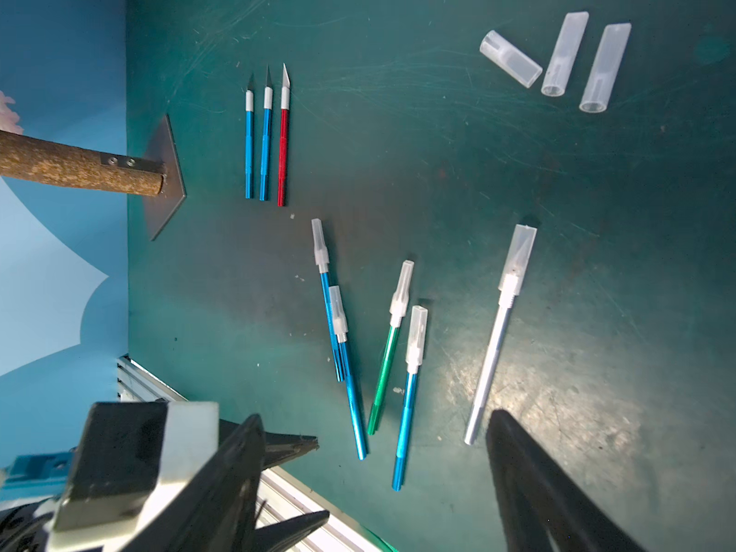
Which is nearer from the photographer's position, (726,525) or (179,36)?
(726,525)

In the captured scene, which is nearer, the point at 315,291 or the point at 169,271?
the point at 315,291

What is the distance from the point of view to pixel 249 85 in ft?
1.15

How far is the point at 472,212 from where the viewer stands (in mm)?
212

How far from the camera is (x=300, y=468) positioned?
0.33m

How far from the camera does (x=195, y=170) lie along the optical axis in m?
0.43

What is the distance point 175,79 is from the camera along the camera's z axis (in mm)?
460

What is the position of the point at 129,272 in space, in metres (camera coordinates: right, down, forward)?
(-0.464, -0.007, 0.605)

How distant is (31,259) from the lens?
0.54 meters

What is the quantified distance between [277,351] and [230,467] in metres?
0.28

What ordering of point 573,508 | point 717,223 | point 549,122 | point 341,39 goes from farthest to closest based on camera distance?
point 341,39, point 549,122, point 717,223, point 573,508

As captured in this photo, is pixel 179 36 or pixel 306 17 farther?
pixel 179 36

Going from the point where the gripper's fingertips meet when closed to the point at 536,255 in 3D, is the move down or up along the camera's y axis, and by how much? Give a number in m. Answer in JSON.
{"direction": "up", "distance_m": 0.058}

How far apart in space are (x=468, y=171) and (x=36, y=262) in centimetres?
73.1

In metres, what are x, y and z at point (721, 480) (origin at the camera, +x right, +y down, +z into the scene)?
(0.169, 0.091, 0.152)

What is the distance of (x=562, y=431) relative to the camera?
0.19 meters

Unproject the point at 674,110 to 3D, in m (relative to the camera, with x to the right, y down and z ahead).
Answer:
(0.153, -0.077, 0.150)

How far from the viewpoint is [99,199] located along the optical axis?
58.7 cm

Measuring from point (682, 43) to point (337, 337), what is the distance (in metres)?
0.28

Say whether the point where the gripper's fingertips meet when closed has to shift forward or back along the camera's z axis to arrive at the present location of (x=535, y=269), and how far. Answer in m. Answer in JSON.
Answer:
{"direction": "forward", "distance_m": 0.094}

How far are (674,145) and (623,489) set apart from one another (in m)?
0.17

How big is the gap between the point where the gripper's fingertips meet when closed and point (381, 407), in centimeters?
17.8

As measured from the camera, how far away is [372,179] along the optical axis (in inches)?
10.15

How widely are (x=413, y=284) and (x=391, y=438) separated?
12.2 centimetres

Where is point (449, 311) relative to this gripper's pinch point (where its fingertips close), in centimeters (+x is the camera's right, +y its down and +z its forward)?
(5.8, -2.3, 12.8)

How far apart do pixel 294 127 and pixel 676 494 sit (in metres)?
0.37

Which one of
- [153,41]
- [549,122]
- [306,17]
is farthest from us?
[153,41]
